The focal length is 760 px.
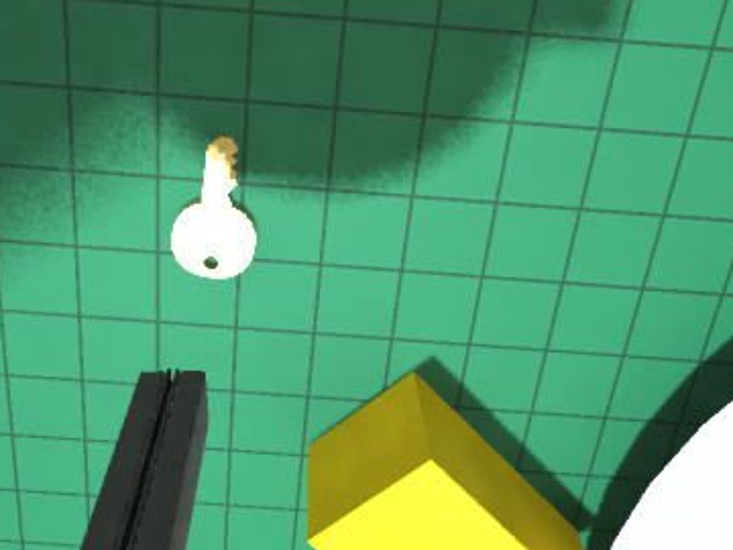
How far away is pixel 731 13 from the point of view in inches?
7.10

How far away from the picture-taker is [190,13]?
0.172m

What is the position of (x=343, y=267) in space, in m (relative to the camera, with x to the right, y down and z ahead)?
(-0.007, -0.002, 0.207)

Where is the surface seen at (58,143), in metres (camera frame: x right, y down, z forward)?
(-0.078, -0.033, 0.185)

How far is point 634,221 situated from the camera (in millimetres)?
206

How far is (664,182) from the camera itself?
0.658ft

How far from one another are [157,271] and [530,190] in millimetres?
101

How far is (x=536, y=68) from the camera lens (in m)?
0.184

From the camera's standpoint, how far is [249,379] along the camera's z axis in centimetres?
22.4

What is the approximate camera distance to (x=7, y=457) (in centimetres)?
23.3

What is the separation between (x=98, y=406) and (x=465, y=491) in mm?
107

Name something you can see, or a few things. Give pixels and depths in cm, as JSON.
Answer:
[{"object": "key", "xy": [216, 221], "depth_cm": 19.5}, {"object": "block", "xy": [453, 538], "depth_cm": 20.7}]

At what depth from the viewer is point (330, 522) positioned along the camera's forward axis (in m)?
0.204
